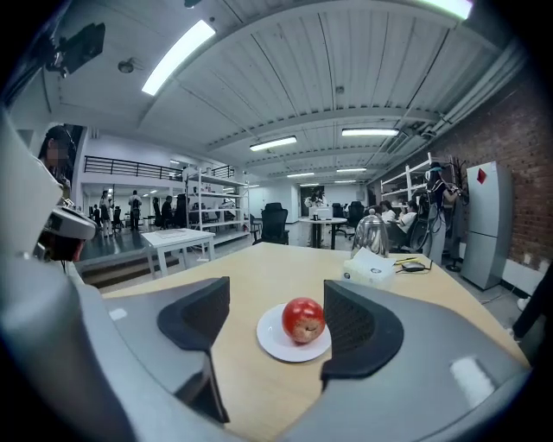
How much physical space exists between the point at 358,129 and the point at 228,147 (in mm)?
3346

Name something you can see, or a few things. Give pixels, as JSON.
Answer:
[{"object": "apple", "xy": [302, 319]}]

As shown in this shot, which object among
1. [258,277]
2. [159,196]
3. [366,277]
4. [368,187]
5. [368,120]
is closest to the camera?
[366,277]

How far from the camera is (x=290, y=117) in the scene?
2.256 metres

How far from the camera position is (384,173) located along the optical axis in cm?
399.3

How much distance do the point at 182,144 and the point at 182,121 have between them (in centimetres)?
83.3

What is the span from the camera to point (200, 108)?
174.1 centimetres

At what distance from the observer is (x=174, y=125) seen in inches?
79.93

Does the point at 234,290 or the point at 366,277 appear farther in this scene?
the point at 234,290

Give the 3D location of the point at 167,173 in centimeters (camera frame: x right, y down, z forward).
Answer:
(-684.4, -278.5, 646.9)

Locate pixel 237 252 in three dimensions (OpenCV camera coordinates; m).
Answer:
(-0.232, 0.192, 0.717)

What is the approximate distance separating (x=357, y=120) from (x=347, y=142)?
1080 mm

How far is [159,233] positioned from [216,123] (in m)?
2.479

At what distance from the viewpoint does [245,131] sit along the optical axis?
269.1 cm

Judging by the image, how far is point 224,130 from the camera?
8.537ft

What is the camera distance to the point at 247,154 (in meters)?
4.104

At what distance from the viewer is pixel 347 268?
13.96 inches

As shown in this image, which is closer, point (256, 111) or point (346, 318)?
point (346, 318)
